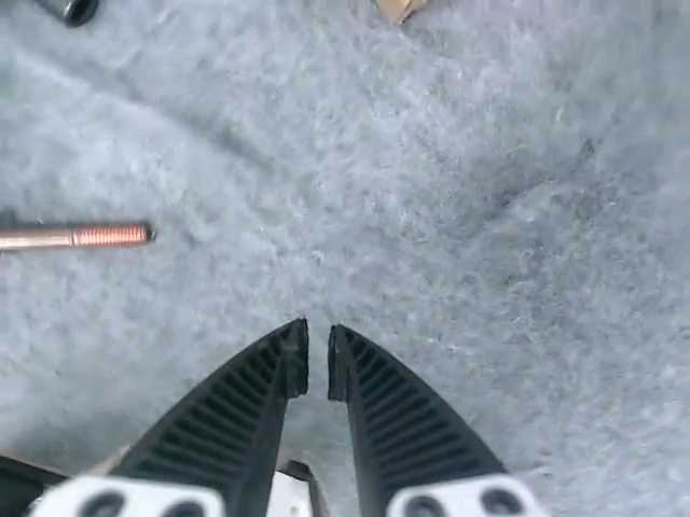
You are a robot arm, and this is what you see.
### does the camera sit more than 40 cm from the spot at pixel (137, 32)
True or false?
false

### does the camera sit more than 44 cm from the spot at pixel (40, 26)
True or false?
false

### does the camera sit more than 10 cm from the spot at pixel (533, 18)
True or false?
true

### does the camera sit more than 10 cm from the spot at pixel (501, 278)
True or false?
true

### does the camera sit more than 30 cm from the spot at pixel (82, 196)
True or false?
false

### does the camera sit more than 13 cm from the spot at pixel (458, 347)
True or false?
true

